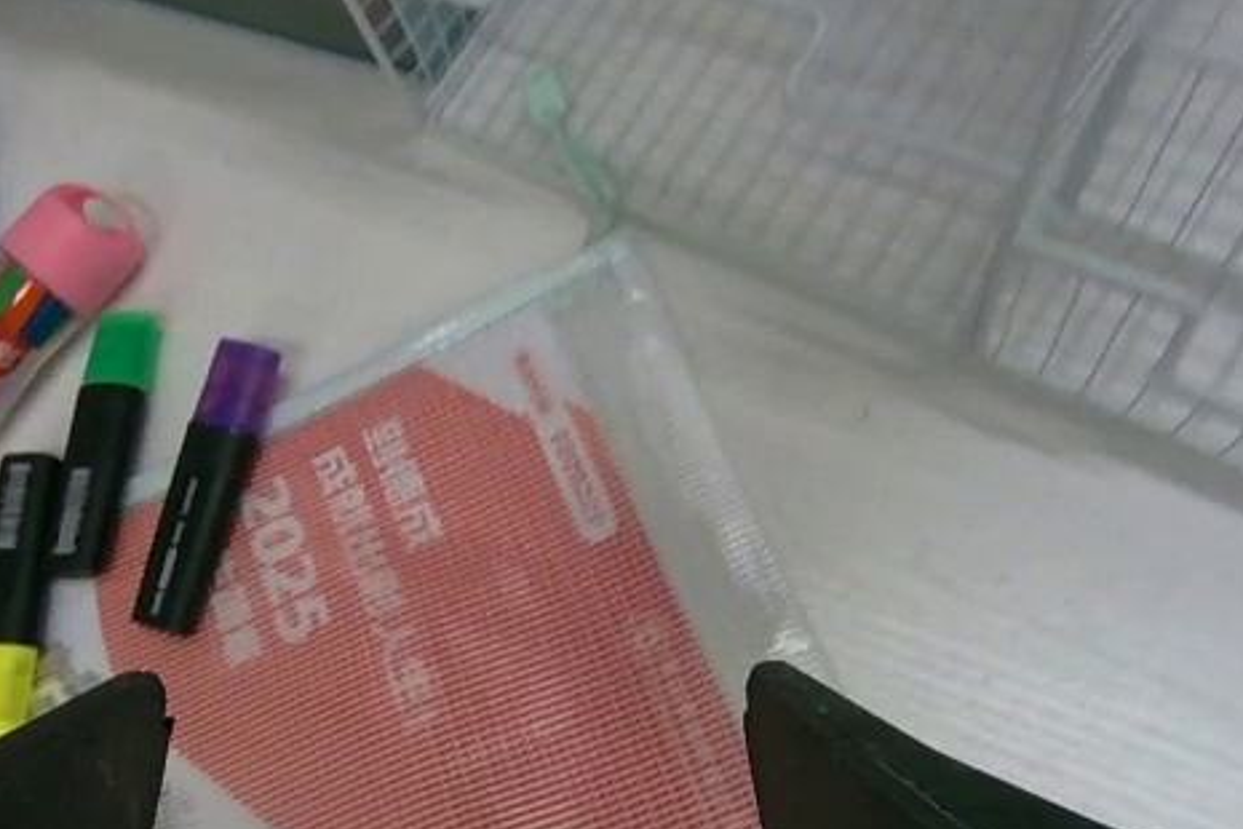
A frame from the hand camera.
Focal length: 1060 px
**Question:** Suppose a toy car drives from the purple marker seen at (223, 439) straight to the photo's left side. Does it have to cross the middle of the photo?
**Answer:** no

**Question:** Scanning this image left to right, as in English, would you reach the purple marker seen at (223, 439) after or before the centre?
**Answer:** before

